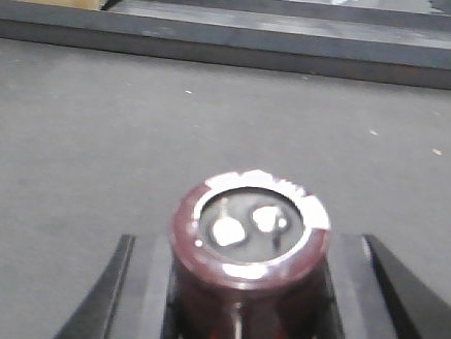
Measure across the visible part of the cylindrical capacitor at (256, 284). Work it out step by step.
Physical size ≈ 2.7 cm
Edge pixels: (178, 284), (322, 284)
Size in pixels = 322 - 178 = 144 px
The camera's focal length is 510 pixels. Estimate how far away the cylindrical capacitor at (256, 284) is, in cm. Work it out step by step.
Depth = focal length * physical size / size in pixels = 510 * 2.7 / 144 = 9.6 cm
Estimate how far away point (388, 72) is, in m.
0.94
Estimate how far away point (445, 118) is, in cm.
85.4
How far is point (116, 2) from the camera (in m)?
1.17
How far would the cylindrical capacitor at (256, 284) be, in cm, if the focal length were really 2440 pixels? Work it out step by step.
Depth = focal length * physical size / size in pixels = 2440 * 2.7 / 144 = 45.8 cm
